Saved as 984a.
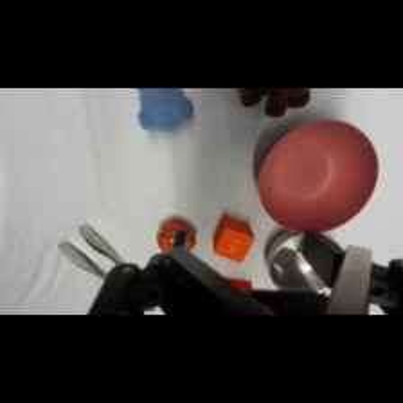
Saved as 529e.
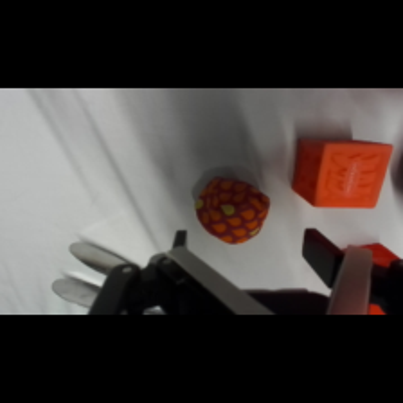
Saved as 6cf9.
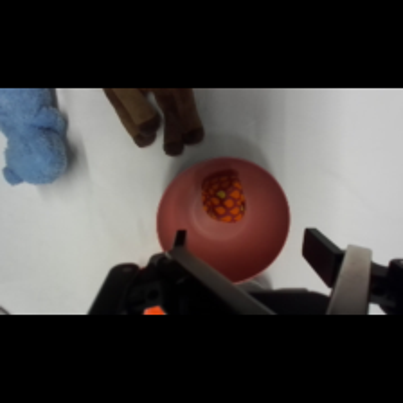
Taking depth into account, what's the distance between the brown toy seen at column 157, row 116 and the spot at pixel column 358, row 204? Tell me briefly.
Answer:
roughly 33.6cm
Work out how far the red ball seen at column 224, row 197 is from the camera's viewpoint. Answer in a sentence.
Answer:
The depth is 29.6cm.
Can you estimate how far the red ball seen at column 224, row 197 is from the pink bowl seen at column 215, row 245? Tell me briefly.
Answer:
About 9.3cm, straight-line.
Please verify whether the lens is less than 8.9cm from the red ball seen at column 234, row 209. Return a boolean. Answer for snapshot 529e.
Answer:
False
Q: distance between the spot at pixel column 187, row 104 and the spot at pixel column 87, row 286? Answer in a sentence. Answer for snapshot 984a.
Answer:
It comes to 43.3cm.
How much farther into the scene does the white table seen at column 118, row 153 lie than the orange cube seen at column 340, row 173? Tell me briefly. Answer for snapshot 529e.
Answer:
Roughly 3.9cm.
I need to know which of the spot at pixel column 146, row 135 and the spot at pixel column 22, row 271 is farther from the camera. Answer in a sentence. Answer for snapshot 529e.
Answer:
The spot at pixel column 22, row 271 lies farther out.
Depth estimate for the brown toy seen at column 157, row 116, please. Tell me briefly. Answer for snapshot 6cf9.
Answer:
Close to 27.0cm.
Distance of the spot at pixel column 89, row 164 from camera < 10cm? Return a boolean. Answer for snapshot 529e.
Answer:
False
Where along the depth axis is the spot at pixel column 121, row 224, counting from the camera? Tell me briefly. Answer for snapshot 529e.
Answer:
25.3cm.
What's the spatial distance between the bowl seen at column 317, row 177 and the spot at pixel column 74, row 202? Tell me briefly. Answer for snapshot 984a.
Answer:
approx 44.8cm
